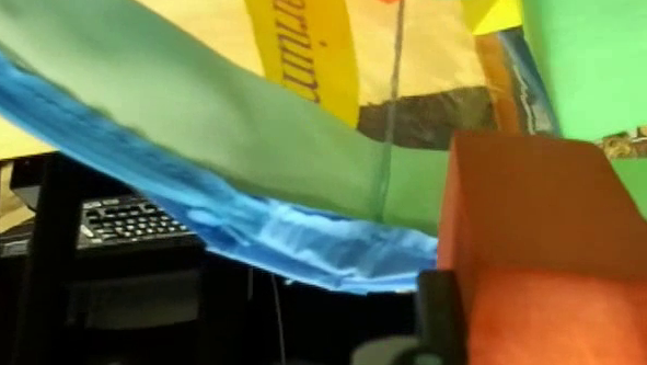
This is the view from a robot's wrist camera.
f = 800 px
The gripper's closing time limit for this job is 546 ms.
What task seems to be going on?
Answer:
Possibly handling a fabric bag; unclear
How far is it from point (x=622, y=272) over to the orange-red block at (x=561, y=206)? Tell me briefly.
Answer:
1.1 in or so.
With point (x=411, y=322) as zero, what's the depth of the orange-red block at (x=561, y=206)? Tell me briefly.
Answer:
About -33.5 in.
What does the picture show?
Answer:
It shows a close, tilted view of colourful printed and green material with a blue edge, an orange-red block-like object in front, and a keyboard in the dark background.
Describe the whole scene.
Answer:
A green sheet of fabric with a blue edge hangs across the view, with yellow and brown printed material behind it. An orange-red block-like object is close to the camera at the lower right. A black keyboard sits in a dark area at the left.
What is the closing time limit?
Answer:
The closing time limit is 546 ms.
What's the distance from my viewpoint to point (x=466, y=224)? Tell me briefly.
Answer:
Close to 6.2 in.
